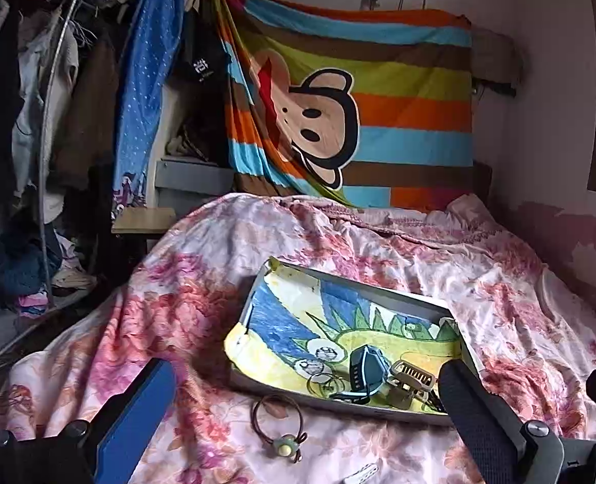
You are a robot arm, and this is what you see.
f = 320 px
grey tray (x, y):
(415, 301)
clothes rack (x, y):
(54, 130)
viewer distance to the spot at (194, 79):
1.272 meters
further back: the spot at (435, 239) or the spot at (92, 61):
The spot at (435, 239)
